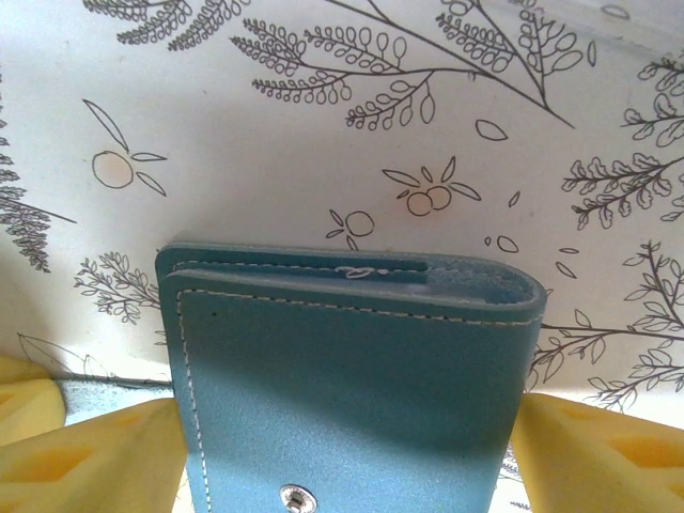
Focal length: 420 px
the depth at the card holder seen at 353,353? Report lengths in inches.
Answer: 3.0 inches
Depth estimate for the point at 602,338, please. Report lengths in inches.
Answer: 3.7 inches
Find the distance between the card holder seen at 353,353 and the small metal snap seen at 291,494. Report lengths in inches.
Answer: 1.6 inches
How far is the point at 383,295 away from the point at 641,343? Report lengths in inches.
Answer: 2.6 inches
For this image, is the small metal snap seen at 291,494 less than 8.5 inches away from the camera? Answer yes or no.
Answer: Yes
